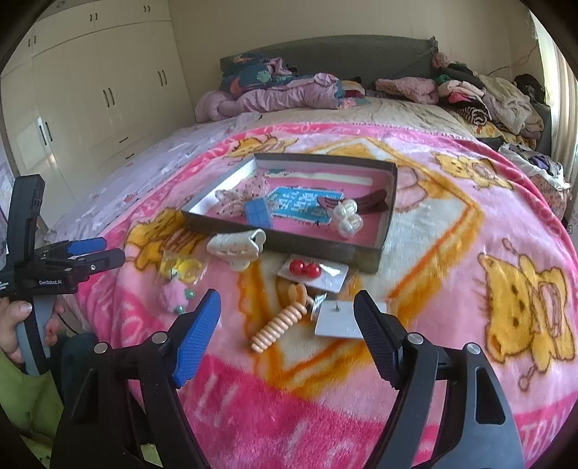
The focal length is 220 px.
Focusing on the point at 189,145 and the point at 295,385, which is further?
the point at 189,145

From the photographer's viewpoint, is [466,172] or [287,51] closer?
[466,172]

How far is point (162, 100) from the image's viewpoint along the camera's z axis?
1992 mm

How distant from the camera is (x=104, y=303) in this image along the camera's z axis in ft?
0.841

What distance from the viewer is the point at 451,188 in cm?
32.3

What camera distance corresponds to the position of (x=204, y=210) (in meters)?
0.374

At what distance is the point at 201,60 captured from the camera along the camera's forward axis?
6.359 feet

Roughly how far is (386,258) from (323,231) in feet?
0.300

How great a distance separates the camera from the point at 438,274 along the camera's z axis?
201 millimetres

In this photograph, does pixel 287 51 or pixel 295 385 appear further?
pixel 287 51

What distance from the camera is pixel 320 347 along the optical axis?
0.602ft

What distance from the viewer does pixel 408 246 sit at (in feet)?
0.802

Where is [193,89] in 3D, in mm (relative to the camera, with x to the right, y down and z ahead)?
(-1231, -1956, 2268)

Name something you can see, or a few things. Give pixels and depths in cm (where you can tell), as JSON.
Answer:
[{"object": "pink pompom clip", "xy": [173, 293], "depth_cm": 22.7}, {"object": "shallow dark box", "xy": [289, 240], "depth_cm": 24.9}, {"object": "white card", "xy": [335, 319], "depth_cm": 19.1}, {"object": "orange spiral tie", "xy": [278, 323]}]

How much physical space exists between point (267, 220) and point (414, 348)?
247 millimetres

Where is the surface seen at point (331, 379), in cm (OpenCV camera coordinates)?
(3.8, 12.0, 15.7)

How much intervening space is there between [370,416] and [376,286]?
13.1 centimetres

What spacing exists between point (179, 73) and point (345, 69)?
6.926 ft
